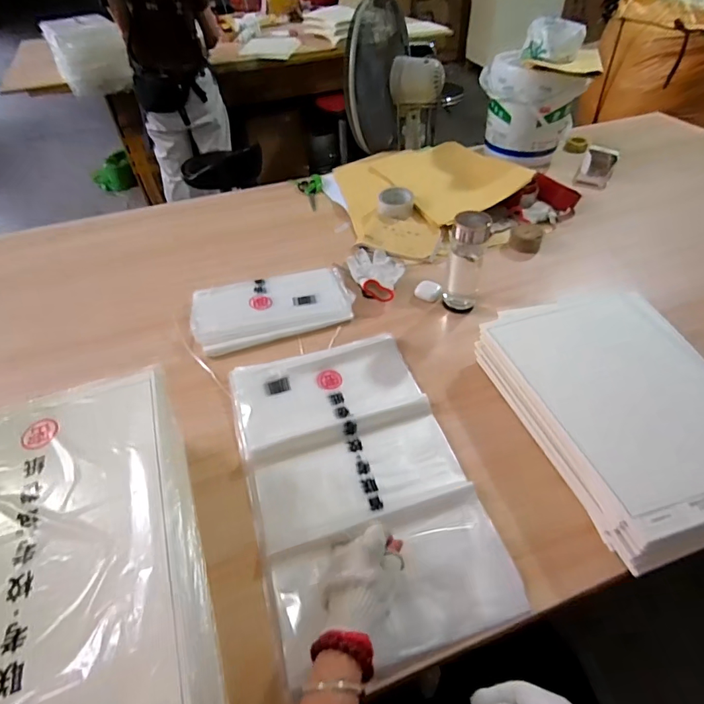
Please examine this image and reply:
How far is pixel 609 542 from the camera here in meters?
0.537

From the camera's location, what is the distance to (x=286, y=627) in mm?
495

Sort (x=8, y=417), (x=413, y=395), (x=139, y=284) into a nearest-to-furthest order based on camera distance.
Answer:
(x=8, y=417), (x=413, y=395), (x=139, y=284)

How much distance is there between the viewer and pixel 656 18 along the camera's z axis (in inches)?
66.65

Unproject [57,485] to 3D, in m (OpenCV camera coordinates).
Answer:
(-0.293, 0.133, 0.438)

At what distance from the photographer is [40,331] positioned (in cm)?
95.4

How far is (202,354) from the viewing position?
2.658ft

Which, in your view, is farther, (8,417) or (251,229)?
(251,229)

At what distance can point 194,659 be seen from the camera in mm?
341

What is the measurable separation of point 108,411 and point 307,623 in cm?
32.8

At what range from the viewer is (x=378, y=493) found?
61.3 cm

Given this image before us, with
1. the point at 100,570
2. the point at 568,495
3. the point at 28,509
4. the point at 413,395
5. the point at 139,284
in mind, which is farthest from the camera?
the point at 139,284

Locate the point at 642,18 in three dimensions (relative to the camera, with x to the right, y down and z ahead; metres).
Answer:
(1.152, -1.323, 1.742)

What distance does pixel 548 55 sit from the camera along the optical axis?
1140 millimetres

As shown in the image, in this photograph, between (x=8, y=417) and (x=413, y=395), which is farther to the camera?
(x=413, y=395)

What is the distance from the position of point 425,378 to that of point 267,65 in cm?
228.3

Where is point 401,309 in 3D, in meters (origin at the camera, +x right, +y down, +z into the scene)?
(0.101, -0.086, 0.887)

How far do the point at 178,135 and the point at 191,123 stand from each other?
0.284 ft

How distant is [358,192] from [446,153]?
311mm

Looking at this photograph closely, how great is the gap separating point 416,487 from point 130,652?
381 mm

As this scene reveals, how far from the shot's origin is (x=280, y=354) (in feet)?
2.655

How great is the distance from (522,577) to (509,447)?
18.5cm

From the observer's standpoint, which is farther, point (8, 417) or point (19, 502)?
point (8, 417)
